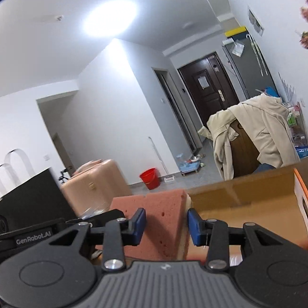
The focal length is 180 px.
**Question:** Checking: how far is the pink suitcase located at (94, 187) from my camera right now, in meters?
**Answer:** about 0.64 meters

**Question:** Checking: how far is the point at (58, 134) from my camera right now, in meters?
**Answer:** about 4.16 meters

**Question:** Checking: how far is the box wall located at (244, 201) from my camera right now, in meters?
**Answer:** about 0.40 meters

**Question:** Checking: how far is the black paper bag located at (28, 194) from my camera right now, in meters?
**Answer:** about 0.43 meters

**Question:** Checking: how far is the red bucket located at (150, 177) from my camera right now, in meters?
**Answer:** about 3.10 meters

